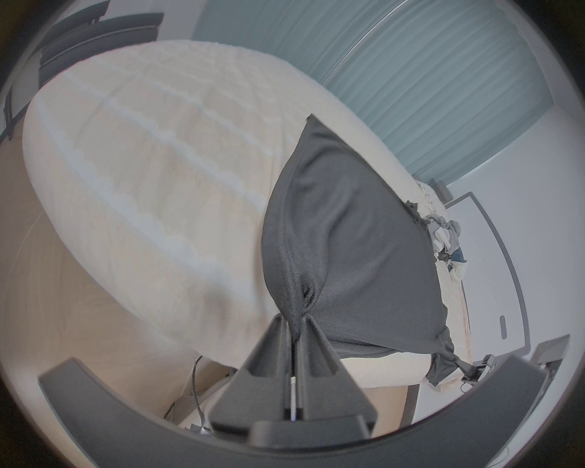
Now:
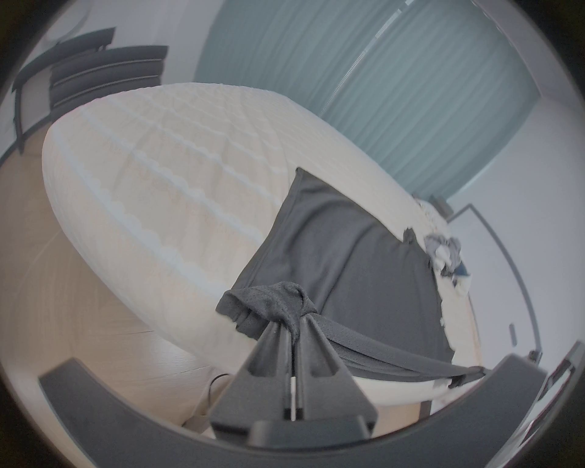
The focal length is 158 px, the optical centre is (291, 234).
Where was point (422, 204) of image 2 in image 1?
[422, 186]
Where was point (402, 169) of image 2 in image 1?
[404, 148]
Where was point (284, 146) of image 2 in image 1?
[280, 101]
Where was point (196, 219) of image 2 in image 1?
[160, 162]
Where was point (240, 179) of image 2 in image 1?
[223, 123]
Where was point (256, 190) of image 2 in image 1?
[241, 136]
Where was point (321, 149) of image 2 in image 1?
[322, 112]
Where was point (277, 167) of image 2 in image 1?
[269, 117]
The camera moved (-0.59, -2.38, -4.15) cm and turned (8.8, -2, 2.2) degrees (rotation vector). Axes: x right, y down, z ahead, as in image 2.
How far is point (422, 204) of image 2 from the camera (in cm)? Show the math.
In image 1: (422, 186)
Lens distortion: too large to triangulate
Depth by eye ≈ 121.5 cm
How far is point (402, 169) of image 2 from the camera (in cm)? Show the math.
In image 1: (404, 148)
Lens distortion: too large to triangulate
Depth by eye ≈ 138.9 cm
